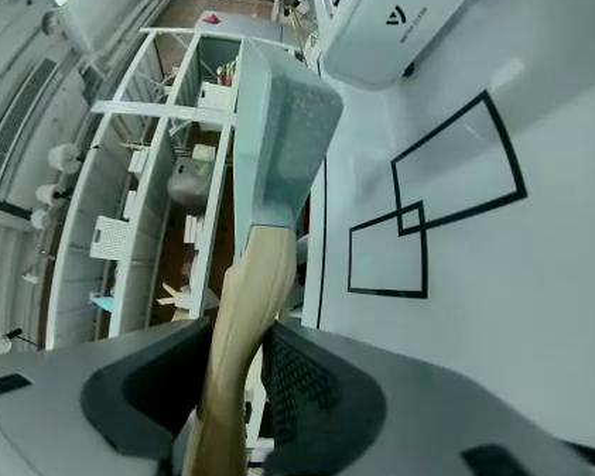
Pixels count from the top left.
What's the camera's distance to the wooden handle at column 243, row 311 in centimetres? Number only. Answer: 9
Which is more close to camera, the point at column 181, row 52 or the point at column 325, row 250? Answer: point at column 325, row 250
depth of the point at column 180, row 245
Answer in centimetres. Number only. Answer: 152
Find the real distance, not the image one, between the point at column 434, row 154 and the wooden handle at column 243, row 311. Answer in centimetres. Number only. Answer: 16
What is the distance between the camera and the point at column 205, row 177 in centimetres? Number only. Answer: 112
